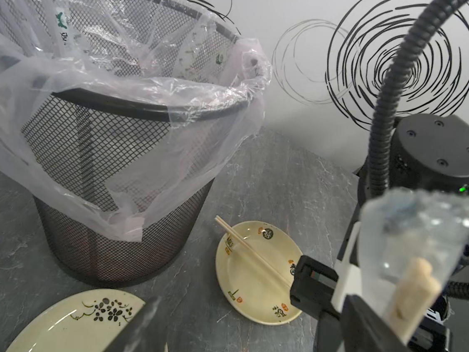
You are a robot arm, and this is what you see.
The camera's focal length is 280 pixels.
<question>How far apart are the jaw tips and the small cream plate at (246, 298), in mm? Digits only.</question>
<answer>328</answer>
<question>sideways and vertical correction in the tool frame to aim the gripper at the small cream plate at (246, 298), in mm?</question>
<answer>10 left; 262 down</answer>
